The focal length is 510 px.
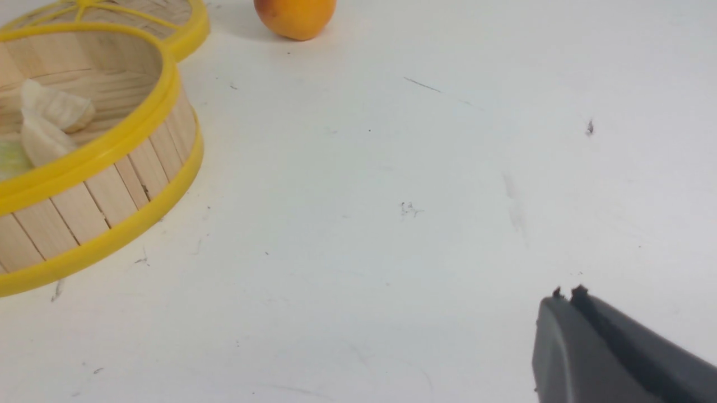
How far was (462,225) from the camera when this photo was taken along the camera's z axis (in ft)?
0.996

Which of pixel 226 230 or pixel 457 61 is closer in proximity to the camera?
pixel 226 230

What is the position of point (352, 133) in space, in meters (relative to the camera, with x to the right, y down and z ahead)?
(-0.013, -0.058, 0.380)

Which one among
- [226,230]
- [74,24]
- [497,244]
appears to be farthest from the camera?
[74,24]

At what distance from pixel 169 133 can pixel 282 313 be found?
141 mm

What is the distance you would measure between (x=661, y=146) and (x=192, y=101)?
35.7 cm

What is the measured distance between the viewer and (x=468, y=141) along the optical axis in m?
0.362

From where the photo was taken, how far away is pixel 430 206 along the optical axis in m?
0.317

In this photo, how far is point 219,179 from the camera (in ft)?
1.152

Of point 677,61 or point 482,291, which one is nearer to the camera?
point 482,291

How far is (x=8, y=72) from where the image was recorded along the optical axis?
401 millimetres

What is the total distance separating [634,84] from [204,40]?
1.294 ft

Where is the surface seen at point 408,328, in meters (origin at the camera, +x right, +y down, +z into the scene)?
(0.019, 0.059, 0.255)

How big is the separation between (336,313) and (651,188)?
208 millimetres

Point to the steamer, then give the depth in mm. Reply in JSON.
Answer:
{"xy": [101, 185], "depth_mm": 284}

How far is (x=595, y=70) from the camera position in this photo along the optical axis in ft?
1.374

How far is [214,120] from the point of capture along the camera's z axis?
0.405 meters

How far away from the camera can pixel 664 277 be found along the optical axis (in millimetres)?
265
